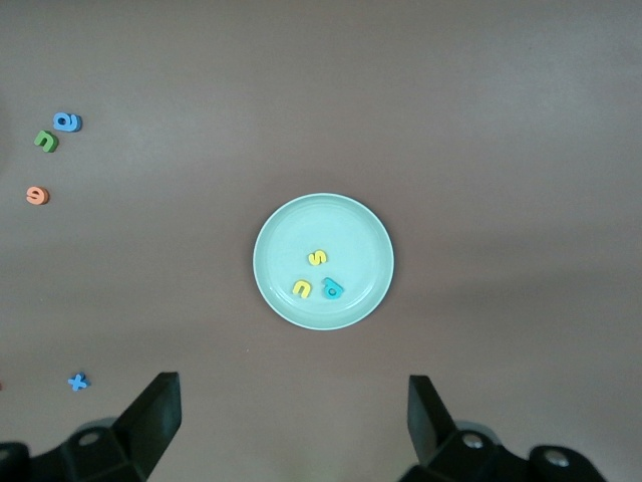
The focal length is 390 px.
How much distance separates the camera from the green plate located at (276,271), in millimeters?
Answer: About 567 millimeters
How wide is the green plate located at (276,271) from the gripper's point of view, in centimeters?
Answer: About 20.0 centimeters
